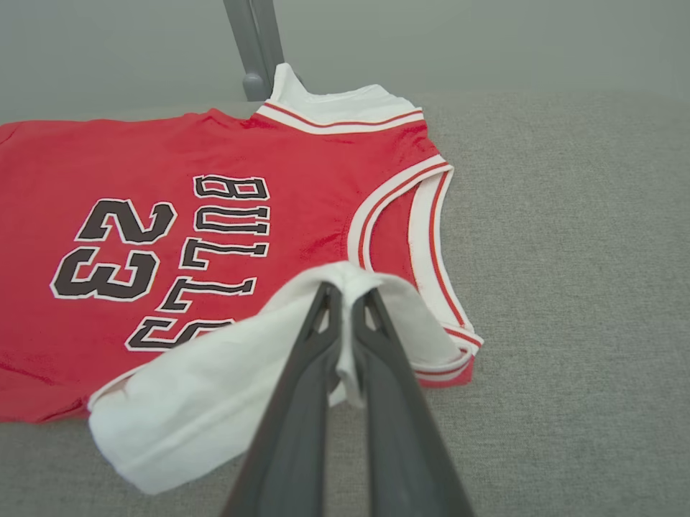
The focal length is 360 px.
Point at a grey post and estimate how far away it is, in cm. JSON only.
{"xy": [254, 43], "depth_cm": 59.0}
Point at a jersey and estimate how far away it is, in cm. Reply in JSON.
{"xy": [18, 172], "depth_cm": 32.2}
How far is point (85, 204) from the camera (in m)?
0.291
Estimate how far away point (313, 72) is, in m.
0.625
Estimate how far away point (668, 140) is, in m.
0.317
